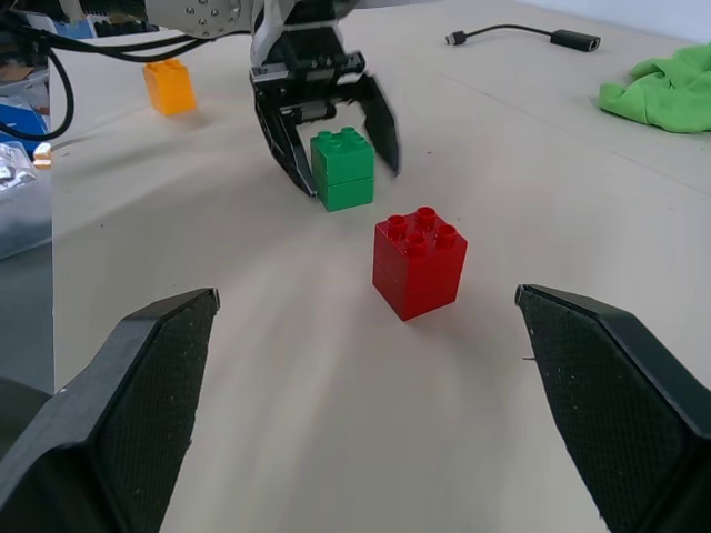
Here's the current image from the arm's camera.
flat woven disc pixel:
not in the image
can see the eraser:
nope
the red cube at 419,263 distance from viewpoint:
7.5 inches
